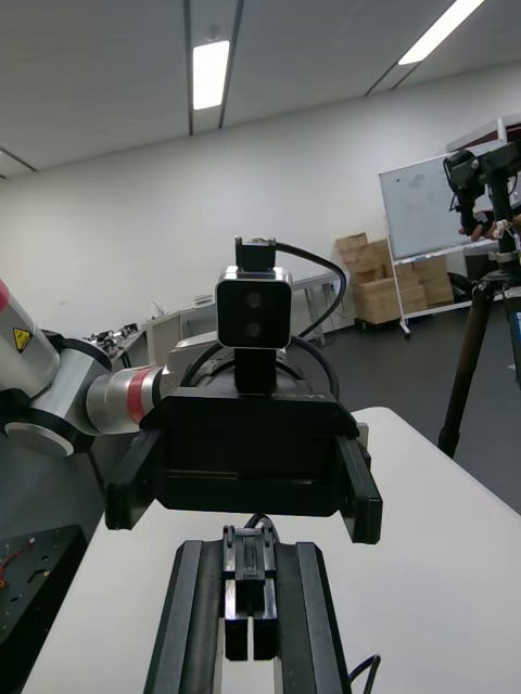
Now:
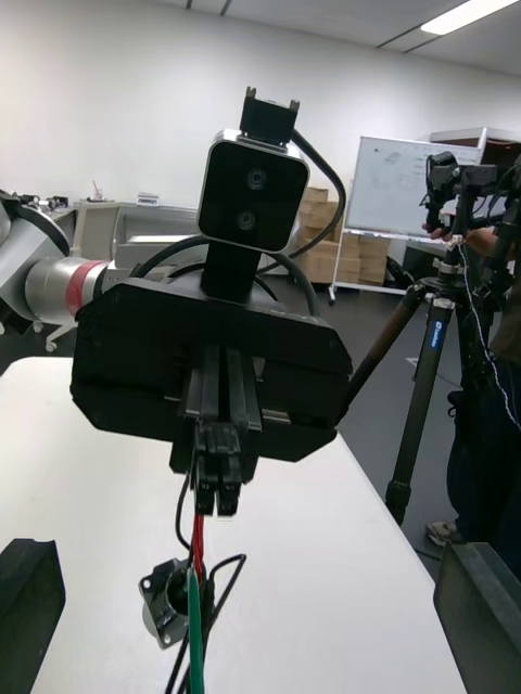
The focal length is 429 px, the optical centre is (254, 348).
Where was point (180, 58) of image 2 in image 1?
[196, 174]
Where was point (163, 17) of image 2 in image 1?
[173, 149]
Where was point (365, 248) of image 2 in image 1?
[422, 273]
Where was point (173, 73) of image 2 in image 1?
[194, 188]
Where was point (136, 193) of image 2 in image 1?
[192, 299]
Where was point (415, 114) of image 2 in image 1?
[423, 135]
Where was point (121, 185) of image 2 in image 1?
[177, 296]
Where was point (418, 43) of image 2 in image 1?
[402, 76]
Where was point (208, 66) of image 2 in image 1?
[222, 171]
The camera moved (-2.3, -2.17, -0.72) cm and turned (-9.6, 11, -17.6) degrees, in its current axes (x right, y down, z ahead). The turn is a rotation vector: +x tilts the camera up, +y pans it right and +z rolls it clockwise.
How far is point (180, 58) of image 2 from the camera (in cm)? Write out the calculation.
Match in image 1: (196, 174)
Lens distortion: small
Corrected for the turn = (196, 174) rotated by (9.6, -11, 17.6) degrees = (176, 51)
Parallax in y = 51 − 58 = -7 px, too small to triangulate
Depth by eye ≈ 401.2 cm
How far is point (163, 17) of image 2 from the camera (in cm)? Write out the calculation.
Match in image 1: (173, 149)
Lens distortion: too large to triangulate
Depth by eye ≈ 388.5 cm
